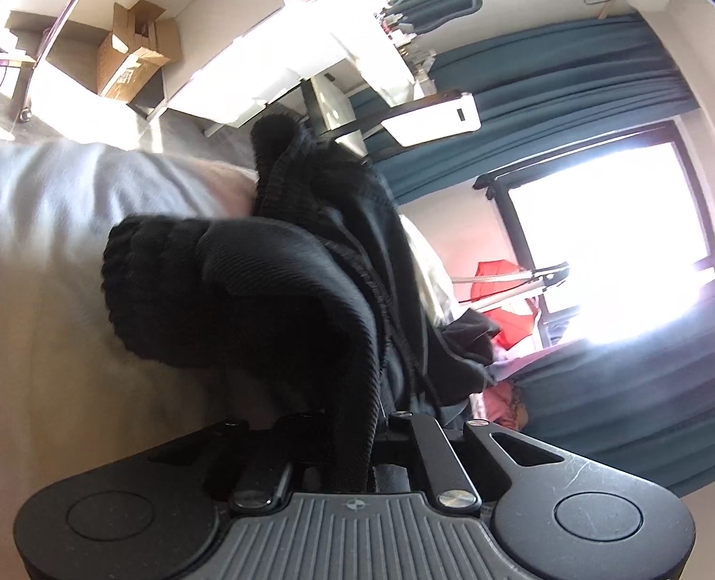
<question>depth check: the surface at (516, 278) vs the surface at (357, 107), which is farther
[A] the surface at (357, 107)
[B] the surface at (516, 278)</question>
<answer>[A]</answer>
<question>depth from camera for the surface at (559, 431)
[A] 1.04 m
[B] 1.68 m</question>
<answer>[B]</answer>
<question>Tell me the distance from the viewpoint to the surface at (585, 108).
[A] 1.46 m
[B] 0.98 m
[C] 0.66 m</question>
<answer>[A]</answer>
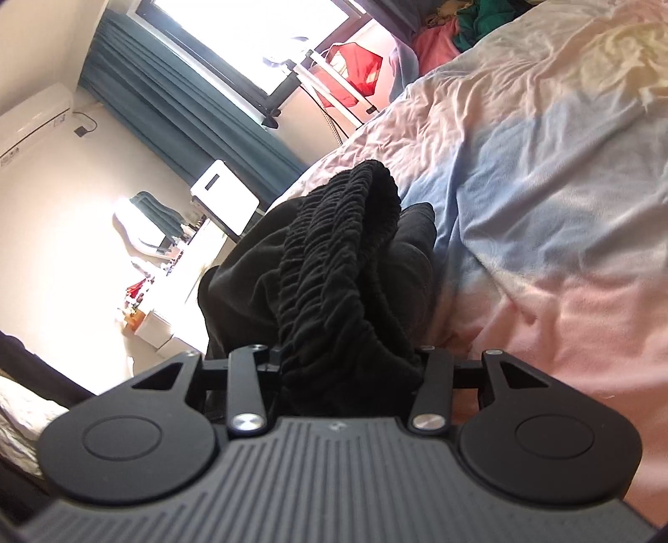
<question>depth check: the surface at (312, 27) vs the surface at (527, 29), which is farther
[A] the surface at (527, 29)
[B] the surface at (312, 27)</question>
<answer>[B]</answer>
<question>depth from camera for the surface at (393, 66)
[A] 1.24 m
[B] 2.23 m</question>
<answer>[A]</answer>
<question>Tell me the distance from the viewpoint to the surface at (569, 72).
[A] 0.55 m
[B] 2.00 m
[C] 1.05 m
[D] 0.29 m</question>
<answer>[D]</answer>
